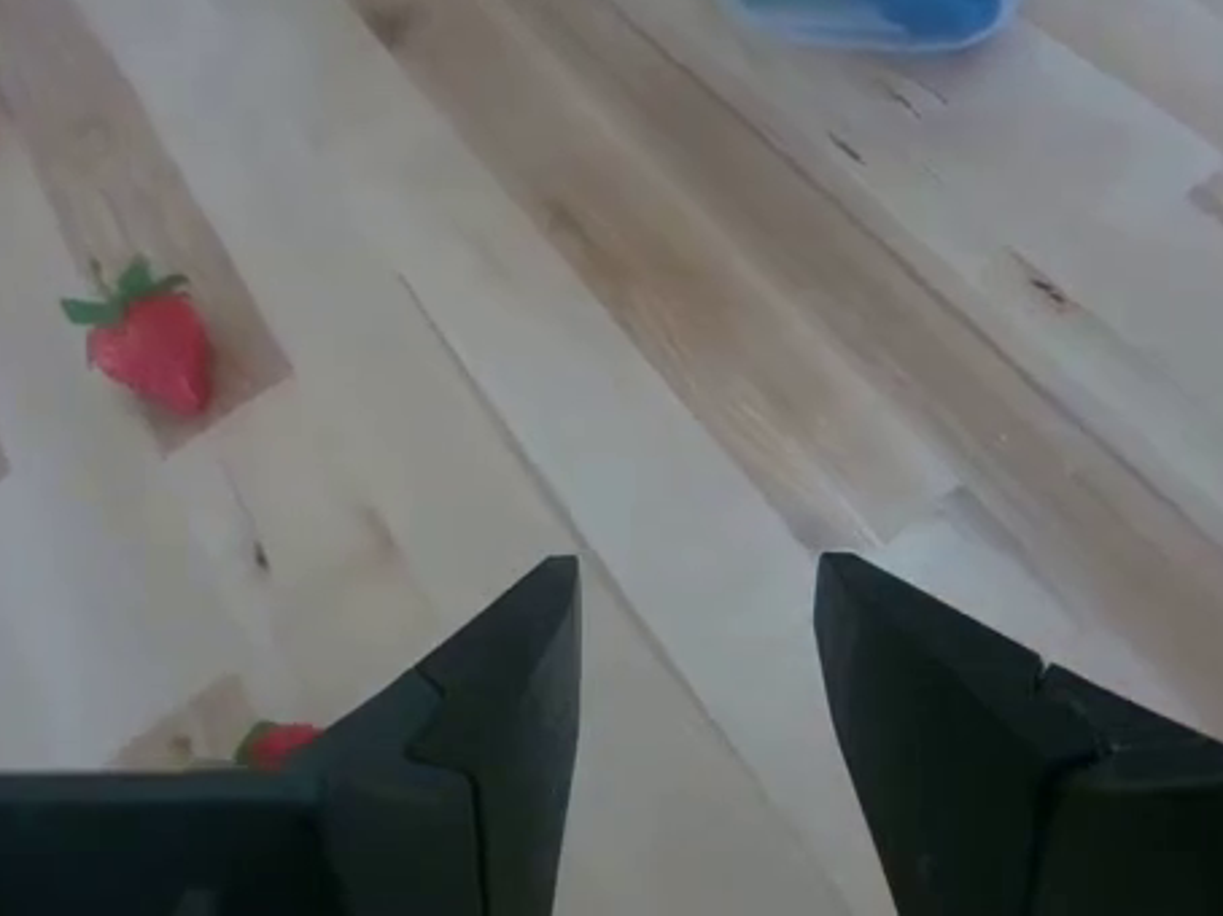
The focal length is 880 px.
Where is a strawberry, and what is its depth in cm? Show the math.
Location: (149, 351)
Opposite edges: (117, 281), (185, 416)
Apparent size = √((185 − 117)² + (416 − 281)²) = 151 px
Actual size ≈ 4.3 cm
Distance = focal length × actual size / apparent size = 880 × 4.3 / 151 = 25.1 cm
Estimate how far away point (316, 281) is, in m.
0.283
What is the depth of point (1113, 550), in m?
0.213
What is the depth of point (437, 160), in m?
0.299
